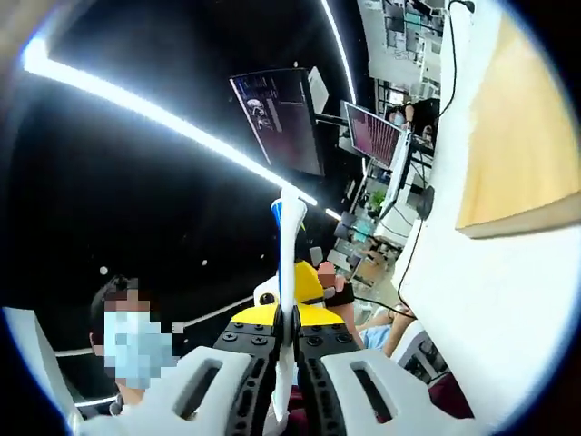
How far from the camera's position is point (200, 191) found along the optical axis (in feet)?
7.797

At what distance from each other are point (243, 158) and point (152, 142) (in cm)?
118.6

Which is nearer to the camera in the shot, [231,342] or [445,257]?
[231,342]

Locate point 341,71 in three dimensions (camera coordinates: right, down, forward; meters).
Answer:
(1.303, -3.542, 3.503)

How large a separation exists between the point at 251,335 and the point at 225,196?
288.3 cm

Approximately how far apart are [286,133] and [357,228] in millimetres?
3889

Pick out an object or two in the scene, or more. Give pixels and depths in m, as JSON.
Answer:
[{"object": "tube", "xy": [289, 263], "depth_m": 0.110}]

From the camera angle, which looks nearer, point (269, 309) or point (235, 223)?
point (269, 309)

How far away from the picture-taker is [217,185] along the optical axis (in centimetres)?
257.2

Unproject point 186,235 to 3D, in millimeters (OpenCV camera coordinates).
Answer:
(-1444, 255, 2460)

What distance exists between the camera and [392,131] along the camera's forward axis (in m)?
0.532

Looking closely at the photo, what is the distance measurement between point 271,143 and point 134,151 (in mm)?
1652

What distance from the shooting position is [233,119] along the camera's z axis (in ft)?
7.656

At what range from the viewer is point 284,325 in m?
0.097

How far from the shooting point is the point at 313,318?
84 millimetres

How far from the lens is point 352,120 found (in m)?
0.661

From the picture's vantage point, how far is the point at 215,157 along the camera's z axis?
92.57 inches
